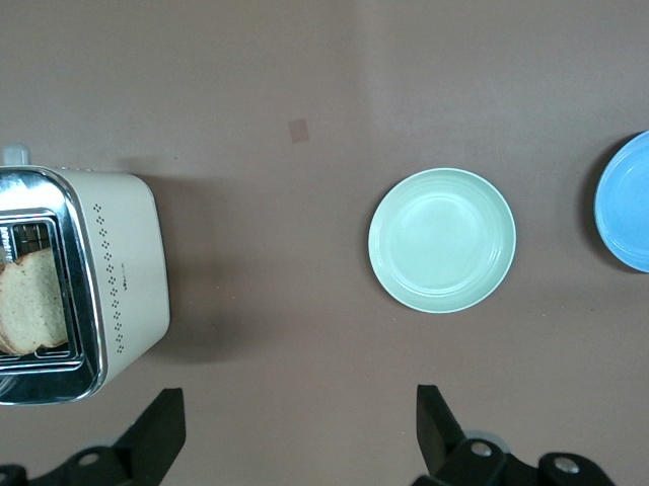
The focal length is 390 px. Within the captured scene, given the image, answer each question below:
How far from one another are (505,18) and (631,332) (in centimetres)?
47.5

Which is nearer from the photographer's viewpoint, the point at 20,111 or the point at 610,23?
the point at 610,23

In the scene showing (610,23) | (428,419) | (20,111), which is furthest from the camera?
(20,111)

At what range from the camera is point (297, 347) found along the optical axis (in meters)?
0.58

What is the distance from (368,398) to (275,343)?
0.538 ft

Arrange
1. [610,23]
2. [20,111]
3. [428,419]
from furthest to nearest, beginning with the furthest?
[20,111] > [610,23] > [428,419]

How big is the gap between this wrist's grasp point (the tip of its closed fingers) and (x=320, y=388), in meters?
0.46

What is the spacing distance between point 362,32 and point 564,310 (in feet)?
1.58

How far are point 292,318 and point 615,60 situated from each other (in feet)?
1.83

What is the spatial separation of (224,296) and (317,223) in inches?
6.88

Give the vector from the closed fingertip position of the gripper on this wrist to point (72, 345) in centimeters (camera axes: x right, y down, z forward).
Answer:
(-25.7, 4.1, 24.4)

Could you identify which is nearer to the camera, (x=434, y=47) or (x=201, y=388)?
(x=434, y=47)

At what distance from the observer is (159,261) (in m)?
0.54

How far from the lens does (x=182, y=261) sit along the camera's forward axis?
1.872 ft

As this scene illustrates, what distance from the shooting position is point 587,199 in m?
0.54

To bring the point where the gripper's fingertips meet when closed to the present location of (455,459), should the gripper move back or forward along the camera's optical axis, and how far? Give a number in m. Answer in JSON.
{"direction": "back", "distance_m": 0.063}

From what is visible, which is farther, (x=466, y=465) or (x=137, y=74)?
(x=137, y=74)

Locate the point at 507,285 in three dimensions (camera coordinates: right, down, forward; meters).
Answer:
(0.258, 0.054, 0.561)

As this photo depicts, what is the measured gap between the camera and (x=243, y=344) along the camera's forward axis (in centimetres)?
58.7

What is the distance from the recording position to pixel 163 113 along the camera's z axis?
0.54m

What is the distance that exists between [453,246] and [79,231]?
452 millimetres

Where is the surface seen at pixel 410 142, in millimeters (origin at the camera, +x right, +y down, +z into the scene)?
(113, -144, 536)

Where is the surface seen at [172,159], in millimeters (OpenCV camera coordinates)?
(-217, -123, 549)

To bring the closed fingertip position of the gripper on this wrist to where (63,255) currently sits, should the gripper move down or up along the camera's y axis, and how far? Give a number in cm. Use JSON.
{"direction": "up", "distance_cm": 5.4}

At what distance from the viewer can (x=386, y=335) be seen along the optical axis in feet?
1.90

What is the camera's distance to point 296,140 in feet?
1.77

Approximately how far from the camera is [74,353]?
0.41 m
